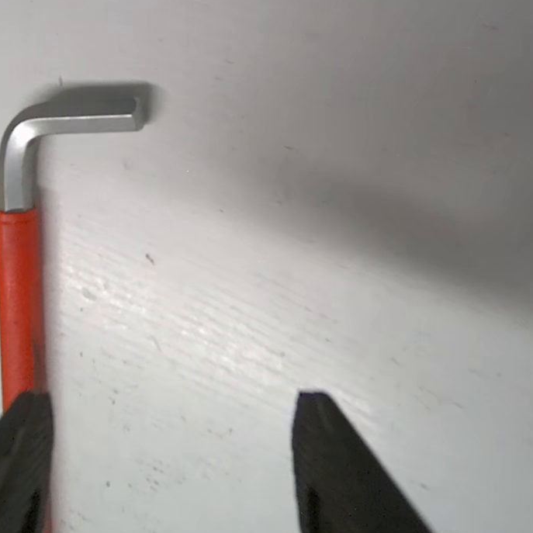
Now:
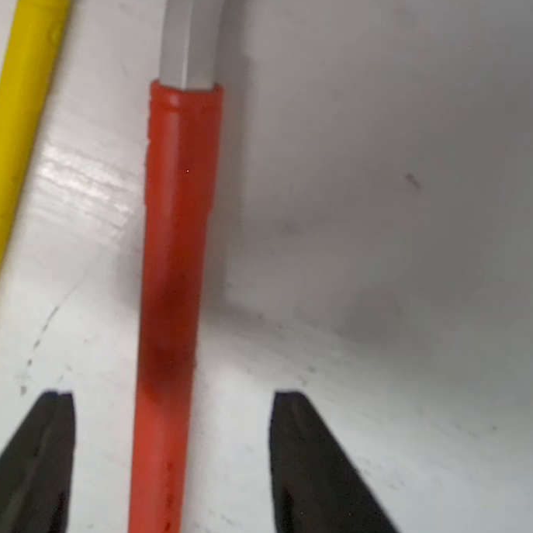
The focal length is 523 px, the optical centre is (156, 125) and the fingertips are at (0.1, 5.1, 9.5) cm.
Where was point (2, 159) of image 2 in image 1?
out of view
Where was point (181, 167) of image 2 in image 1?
[17, 258]
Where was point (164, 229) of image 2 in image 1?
[13, 297]
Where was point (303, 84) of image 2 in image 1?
[84, 204]
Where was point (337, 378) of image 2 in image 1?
[132, 397]
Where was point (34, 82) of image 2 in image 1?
out of view
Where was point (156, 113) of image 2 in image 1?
out of view
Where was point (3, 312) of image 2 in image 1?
out of view
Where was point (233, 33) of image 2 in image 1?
[34, 178]
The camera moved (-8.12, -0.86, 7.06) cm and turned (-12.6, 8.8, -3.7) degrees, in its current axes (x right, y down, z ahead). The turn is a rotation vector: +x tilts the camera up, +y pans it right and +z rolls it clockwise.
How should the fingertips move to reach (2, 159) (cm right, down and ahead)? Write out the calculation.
In image 1: out of view, so can't triangulate
Depth by eye ~ 10.8 cm
Right of the camera = (x - centre x) * depth / focal length = (2 - 156) * 10.8 / 523 = -3.2 cm
Down from the camera = (y - centre y) * depth / focal length = (159 - 125) * 10.8 / 523 = 0.7 cm
Offset = (right, down, depth) - fingertips = (-3.2, 0.7, 10.8) - (0.1, 5.1, 9.5) = (-3.3, -4.4, 1.3) cm
If I closed now, would that point be between the fingertips? no
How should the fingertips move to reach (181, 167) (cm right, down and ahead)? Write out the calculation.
In image 1: (17, 258)
Lens distortion: small
Corrected for the turn = (17, 258) rotated by (12.6, -8.8, 3.7) degrees = (-73, 132)
Shift in x = -73 - 181 = -254 px
Pixels from centre = -73 - 156 = -229 px
Depth = (focal length * move right - pixels from centre * move ahead) / shift = (523 * (-8.12) - (-229) * 7.06) / (-254) = (-4246.76 - (-1616.74)) / (-254) = -2630.02 / (-254) = 10.4 cm
Right of the camera = (x - centre x) * depth / focal length = (181 - 156) * 10.4 / 523 = 0.5 cm
Down from the camera = (y - centre y) * depth / focal length = (167 - 125) * 10.4 / 523 = 0.8 cm
Offset = (right, down, depth) - fingertips = (0.5, 0.8, 10.4) - (0.1, 5.1, 9.5) = (0.4, -4.3, 0.9) cm
If I closed now, would that point be between the fingertips? no
